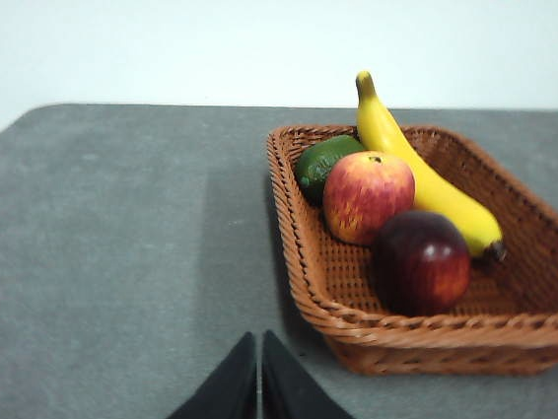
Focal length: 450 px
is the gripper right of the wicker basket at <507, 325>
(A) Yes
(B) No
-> B
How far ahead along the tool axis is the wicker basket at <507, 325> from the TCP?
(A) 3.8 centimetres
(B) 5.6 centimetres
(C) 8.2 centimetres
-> C
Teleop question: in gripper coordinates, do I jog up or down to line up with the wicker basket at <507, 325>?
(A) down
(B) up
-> A
